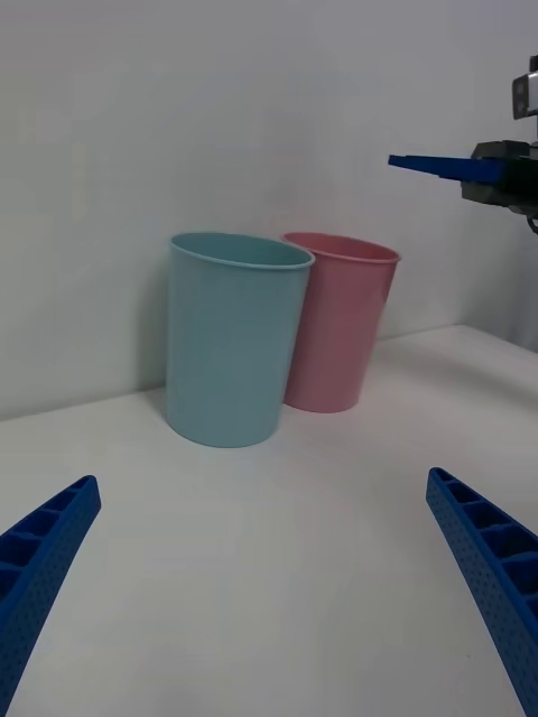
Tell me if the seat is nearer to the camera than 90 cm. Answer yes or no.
I can't find the seat in this picture.

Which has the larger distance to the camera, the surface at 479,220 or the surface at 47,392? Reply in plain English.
That's the surface at 479,220.

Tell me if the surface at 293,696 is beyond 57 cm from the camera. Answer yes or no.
No.

